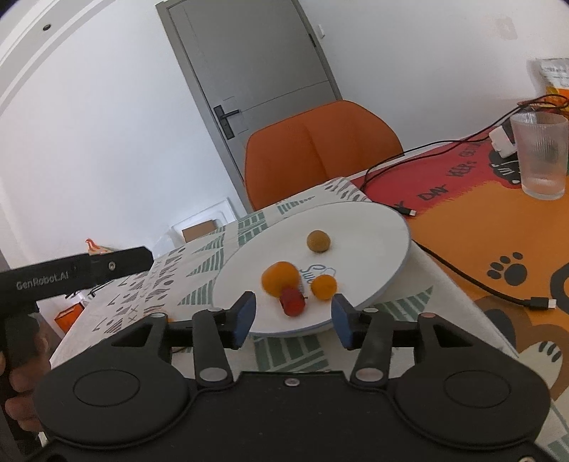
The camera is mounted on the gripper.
Euclidean distance the white plate seen at (370,238) to the small brown fruit seen at (317,241) (inches): 2.5
width of the small brown fruit seen at (317,241) (inches): 1.1
